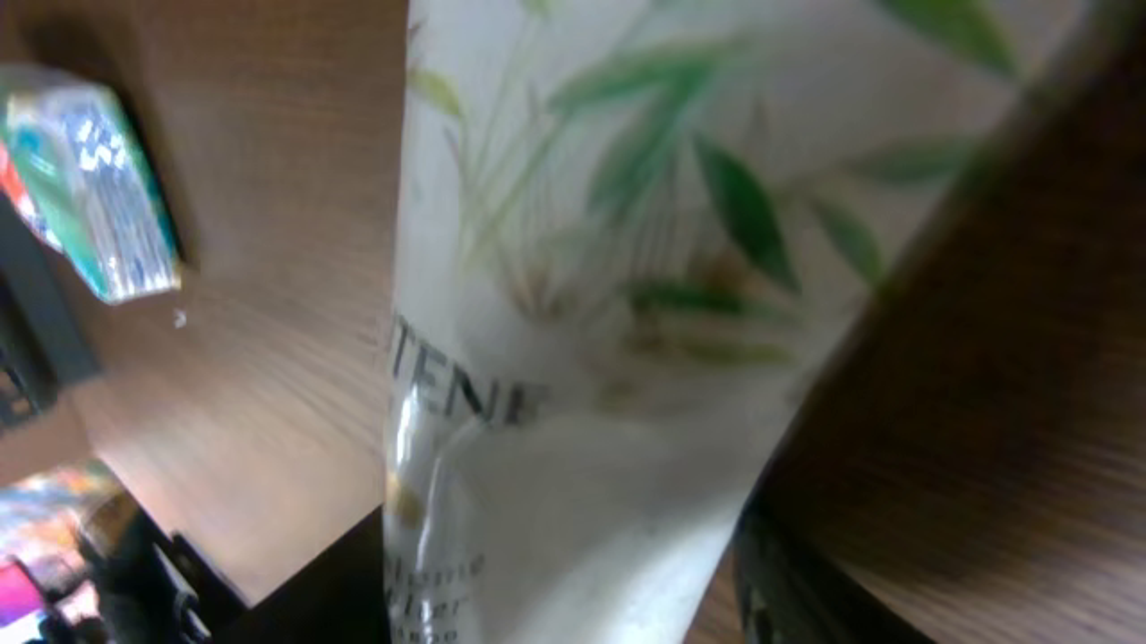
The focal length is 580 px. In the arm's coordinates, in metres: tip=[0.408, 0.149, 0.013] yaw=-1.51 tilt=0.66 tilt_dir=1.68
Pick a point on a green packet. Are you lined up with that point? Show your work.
Green packet: pixel (77, 177)
Where the gripper would land if lowered vertically: (566, 532)
Error right in the picture ~ -0.210 m
Error up in the picture ~ 0.030 m
Picture right, in the arm's axes = (cos(yaw), sin(yaw)) = (cos(-1.51), sin(-1.51)) = (0.061, -0.998)
Picture up, in the arm's axes = (-sin(yaw), cos(yaw)) = (0.998, 0.061)
Move = error right * picture right + error up * picture up = -0.210 * (0.061, -0.998) + 0.030 * (0.998, 0.061) = (0.017, 0.211) m
New position = tip + move = (0.408, 0.149) + (0.017, 0.211) = (0.425, 0.360) m
Length of the move = sqrt(0.017**2 + 0.211**2) = 0.212 m
Lined up (within 0.02 m)? 0.212 >= 0.02, so no
